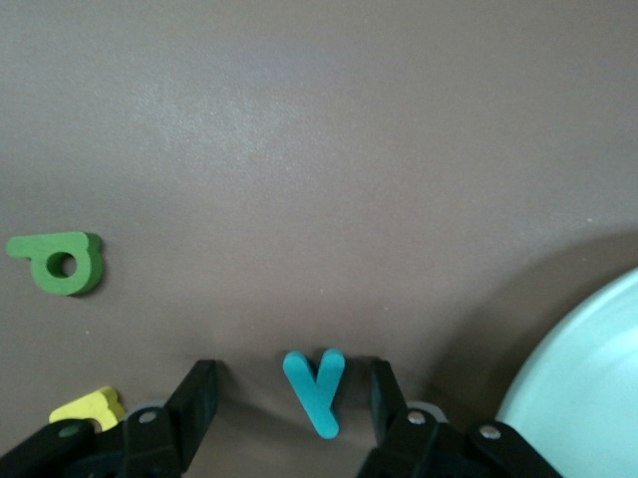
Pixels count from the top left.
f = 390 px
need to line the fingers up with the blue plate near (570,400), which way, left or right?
Confirmed: right.
